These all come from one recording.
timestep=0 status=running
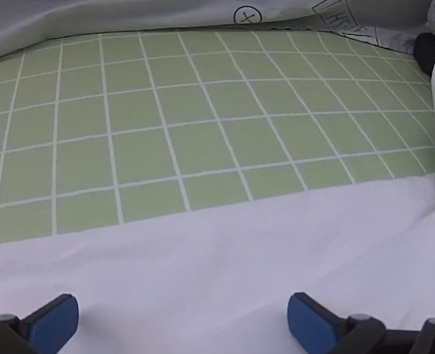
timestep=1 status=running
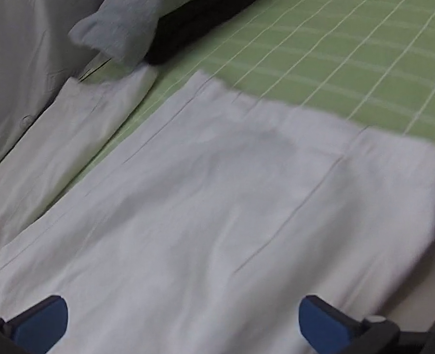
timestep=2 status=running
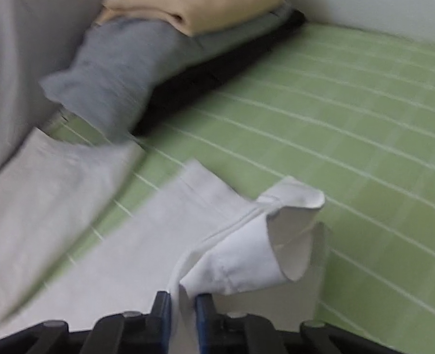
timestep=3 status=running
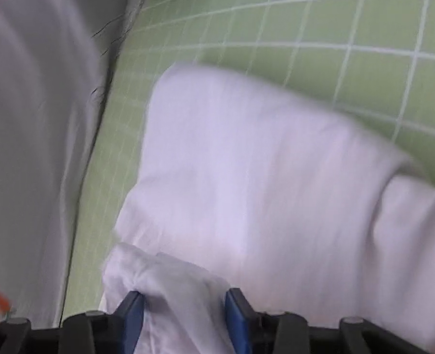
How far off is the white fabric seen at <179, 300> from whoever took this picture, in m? 0.12 m
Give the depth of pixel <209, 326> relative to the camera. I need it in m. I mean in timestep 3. 0.12 m
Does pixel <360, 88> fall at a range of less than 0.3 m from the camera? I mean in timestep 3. Yes
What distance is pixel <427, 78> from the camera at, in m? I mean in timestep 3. 0.15 m
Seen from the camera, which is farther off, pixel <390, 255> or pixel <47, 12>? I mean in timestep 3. Pixel <47, 12>
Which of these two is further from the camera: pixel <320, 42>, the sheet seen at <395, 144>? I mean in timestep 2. Pixel <320, 42>
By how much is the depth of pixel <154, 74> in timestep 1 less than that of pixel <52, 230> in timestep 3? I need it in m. 0.15 m
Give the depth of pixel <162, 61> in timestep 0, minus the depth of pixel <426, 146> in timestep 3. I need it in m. 0.15 m
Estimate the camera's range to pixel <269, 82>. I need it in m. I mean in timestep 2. 0.43 m
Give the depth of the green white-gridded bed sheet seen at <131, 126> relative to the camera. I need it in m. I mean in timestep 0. 0.24 m
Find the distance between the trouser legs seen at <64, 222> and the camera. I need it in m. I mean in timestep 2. 0.35 m
